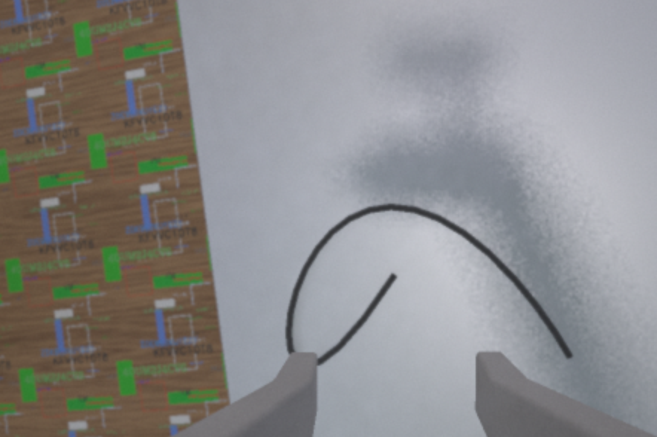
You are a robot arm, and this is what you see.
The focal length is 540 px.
**What's the distance to the spot at pixel (437, 168) from the camera position?**
388 millimeters

**Sideways adjustment for the spot at pixel (437, 168)?**
47 millimeters right

**For alignment with the spot at pixel (437, 168), how much vertical motion in the tool frame does the gripper need?**
42 millimeters up

